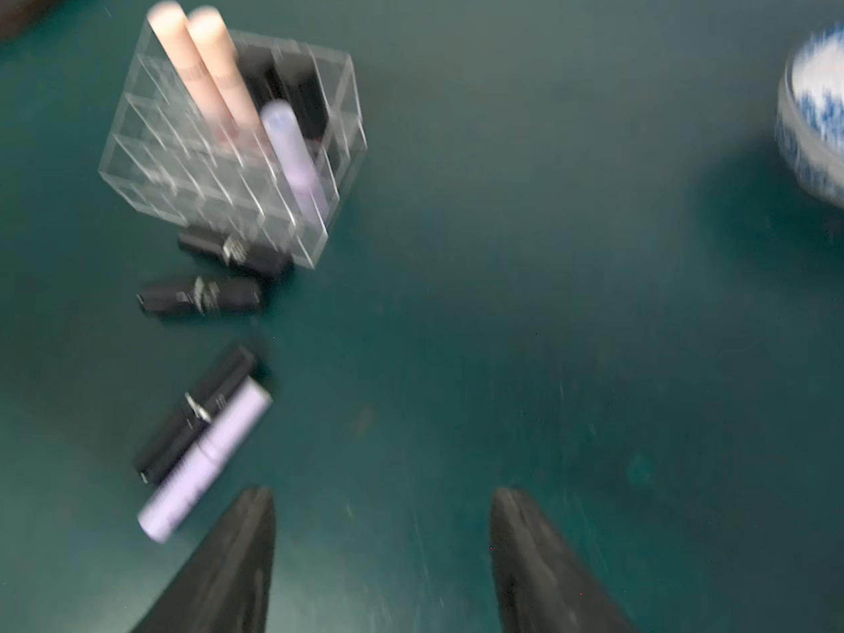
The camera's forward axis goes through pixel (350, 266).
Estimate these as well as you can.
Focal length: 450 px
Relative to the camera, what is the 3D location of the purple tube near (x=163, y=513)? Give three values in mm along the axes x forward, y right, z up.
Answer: (235, -108, -125)
